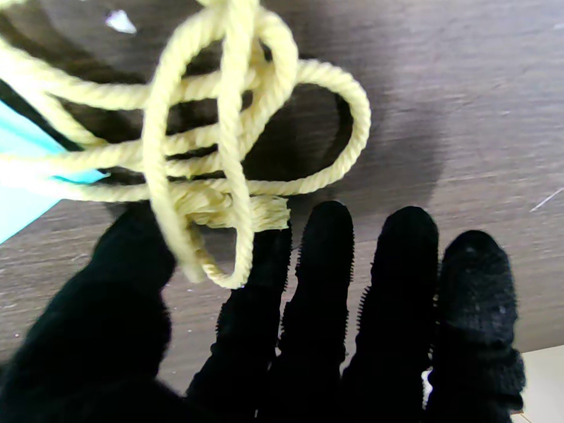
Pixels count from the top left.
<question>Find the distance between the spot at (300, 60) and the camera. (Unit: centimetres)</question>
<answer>Roughly 8.0 cm from the viewpoint.</answer>
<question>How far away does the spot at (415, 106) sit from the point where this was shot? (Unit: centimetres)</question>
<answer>Its depth is about 9.8 cm.</answer>
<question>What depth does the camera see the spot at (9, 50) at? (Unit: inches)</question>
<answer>It's 2.8 in away.</answer>
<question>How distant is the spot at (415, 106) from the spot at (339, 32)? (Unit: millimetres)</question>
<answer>About 34 mm apart.</answer>
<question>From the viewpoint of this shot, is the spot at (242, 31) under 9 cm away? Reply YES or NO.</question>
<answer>YES.</answer>
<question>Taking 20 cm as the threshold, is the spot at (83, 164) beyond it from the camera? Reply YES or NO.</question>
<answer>NO.</answer>
